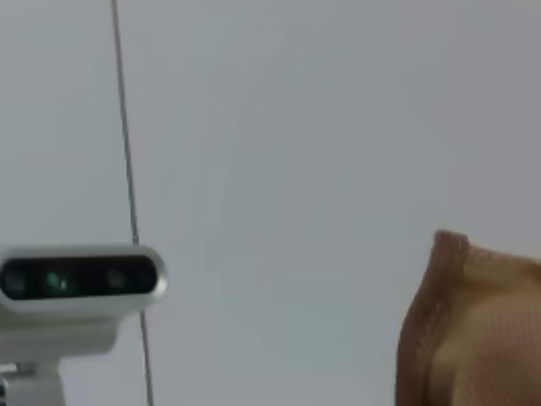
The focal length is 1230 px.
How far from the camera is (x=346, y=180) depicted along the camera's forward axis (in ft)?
3.067

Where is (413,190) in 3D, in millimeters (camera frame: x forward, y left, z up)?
(949, -108, 9)

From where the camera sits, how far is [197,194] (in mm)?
903

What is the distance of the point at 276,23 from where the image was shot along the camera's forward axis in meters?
0.918

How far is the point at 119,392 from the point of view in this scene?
2.912ft

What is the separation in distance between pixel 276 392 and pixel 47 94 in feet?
0.908

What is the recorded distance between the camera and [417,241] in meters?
0.950

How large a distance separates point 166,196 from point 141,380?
13.5 cm

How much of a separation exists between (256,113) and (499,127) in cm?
19.3

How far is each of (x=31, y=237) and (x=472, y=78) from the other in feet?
1.171

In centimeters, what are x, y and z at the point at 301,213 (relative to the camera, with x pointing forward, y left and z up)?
(92.5, -2.3, -0.8)

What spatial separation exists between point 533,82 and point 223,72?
246 mm

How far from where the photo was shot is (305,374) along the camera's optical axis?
3.037 ft

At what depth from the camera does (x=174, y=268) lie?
899 mm

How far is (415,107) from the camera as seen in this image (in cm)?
94.9

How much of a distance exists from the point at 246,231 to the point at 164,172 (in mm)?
76

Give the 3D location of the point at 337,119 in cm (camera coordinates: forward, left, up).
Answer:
(93.2, -5.0, 6.3)

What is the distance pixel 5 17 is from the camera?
0.863m
